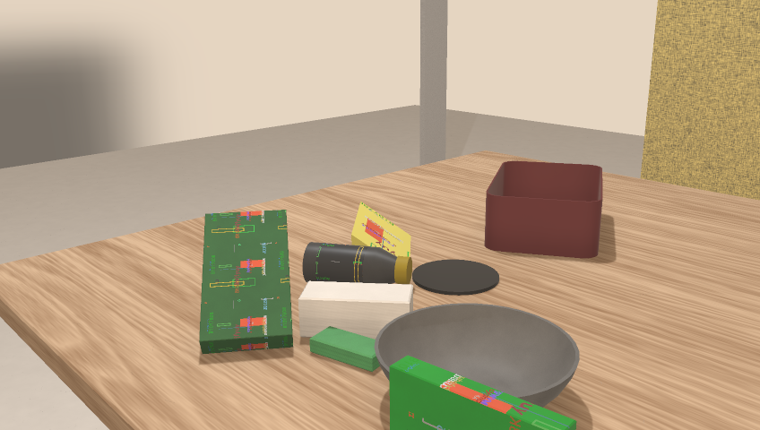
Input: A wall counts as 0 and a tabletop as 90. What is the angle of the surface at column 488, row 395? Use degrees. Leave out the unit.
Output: 90
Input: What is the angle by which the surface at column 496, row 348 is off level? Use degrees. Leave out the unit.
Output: 42
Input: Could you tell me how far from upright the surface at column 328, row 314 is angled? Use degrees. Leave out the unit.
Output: 0
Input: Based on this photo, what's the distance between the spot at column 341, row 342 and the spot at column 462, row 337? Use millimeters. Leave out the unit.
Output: 106
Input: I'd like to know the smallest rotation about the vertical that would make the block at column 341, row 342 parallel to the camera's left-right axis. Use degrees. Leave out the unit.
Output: 34
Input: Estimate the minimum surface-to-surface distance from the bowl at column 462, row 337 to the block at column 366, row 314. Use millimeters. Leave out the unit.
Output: 28
